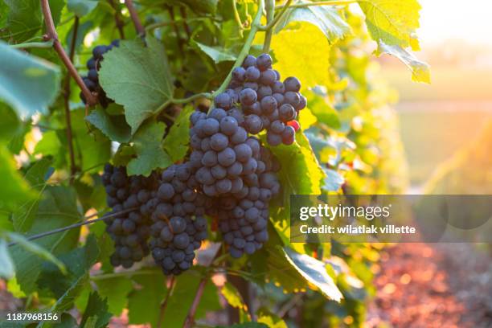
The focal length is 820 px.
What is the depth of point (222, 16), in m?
0.782
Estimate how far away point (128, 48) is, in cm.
71.5
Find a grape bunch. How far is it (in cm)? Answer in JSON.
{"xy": [234, 174], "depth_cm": 63.3}
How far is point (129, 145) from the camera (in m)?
0.709
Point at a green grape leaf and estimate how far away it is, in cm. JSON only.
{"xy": [295, 181], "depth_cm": 70.0}
